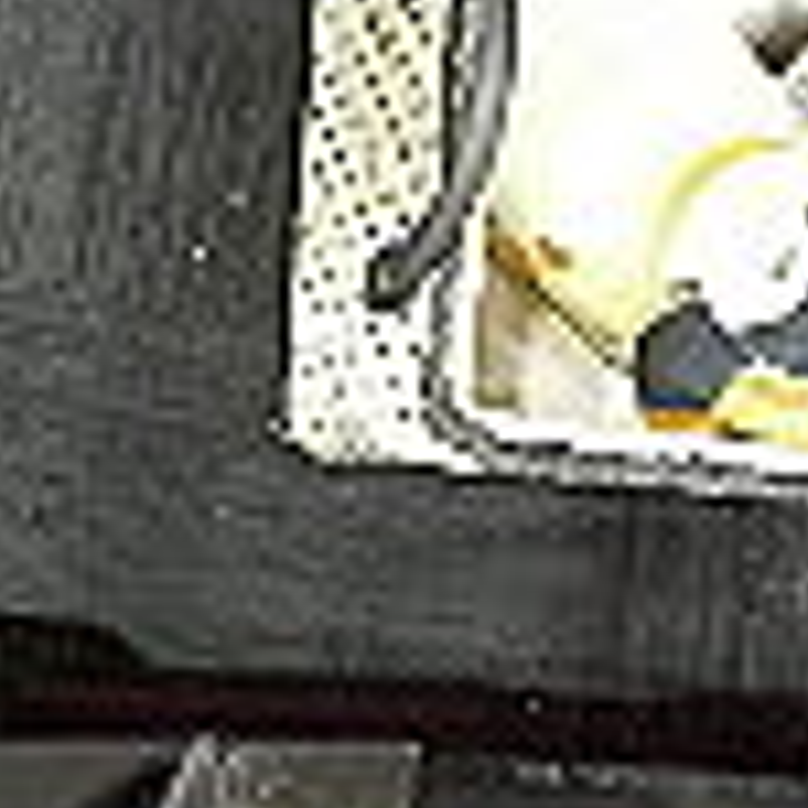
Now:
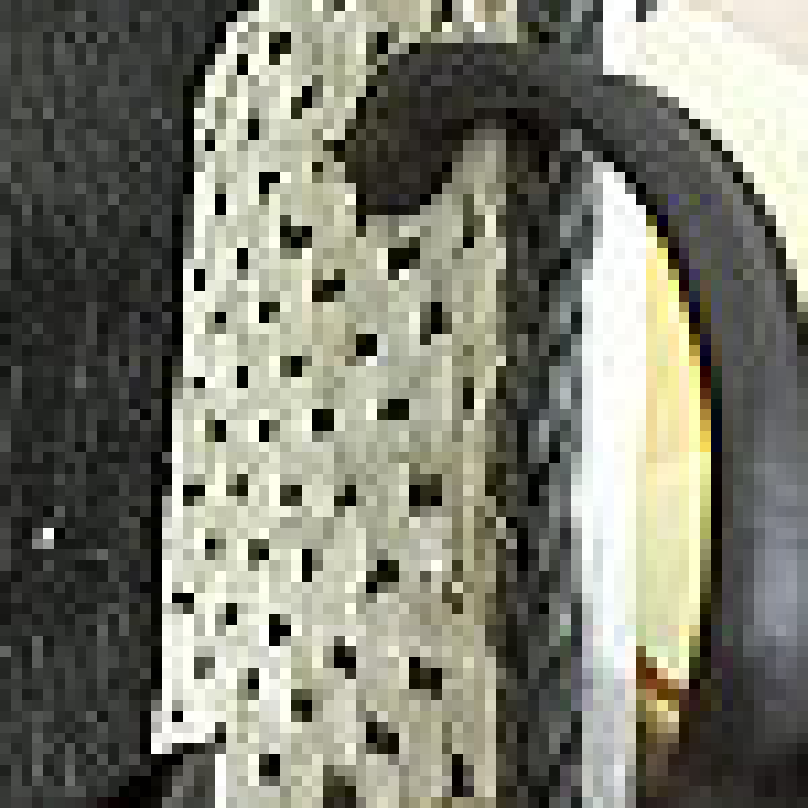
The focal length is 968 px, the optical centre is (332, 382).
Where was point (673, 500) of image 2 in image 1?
[547, 140]
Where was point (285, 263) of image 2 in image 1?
[364, 32]
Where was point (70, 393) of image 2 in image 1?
[250, 121]
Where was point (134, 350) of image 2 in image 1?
[281, 102]
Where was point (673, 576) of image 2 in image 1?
[546, 176]
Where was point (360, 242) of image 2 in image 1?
[398, 10]
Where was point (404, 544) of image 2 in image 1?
[410, 129]
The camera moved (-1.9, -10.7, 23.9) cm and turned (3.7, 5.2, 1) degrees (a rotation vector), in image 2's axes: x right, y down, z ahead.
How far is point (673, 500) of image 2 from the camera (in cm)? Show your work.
In image 1: (547, 140)
Lens distortion: small
With the camera's turn undone = (547, 140) rotated by (-3.7, -5.2, -1) degrees = (450, 206)
Shift in y = 206 - 500 = -294 px
Pixels from centre = 206 - 382 = -176 px
Depth = (focal length · move down - pixels from centre · move ahead) / shift = (968 · (-10.7) - (-176) · 23.9) / (-294) = (-10357.6 - (-4206.4)) / (-294) = -6151.2 / (-294) = 20.9 cm
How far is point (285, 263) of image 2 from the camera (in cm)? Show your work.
In image 1: (364, 32)
Lens distortion: small
With the camera's turn undone = (364, 32) rotated by (-3.7, -5.2, -1) degrees = (271, 101)
Shift in y = 101 - 263 = -162 px
Pixels from centre = 101 - 382 = -281 px
Depth = (focal length · move down - pixels from centre · move ahead) / shift = (968 · (-10.7) - (-281) · 23.9) / (-162) = (-10357.6 - (-6715.9)) / (-162) = -3641.7 / (-162) = 22.5 cm
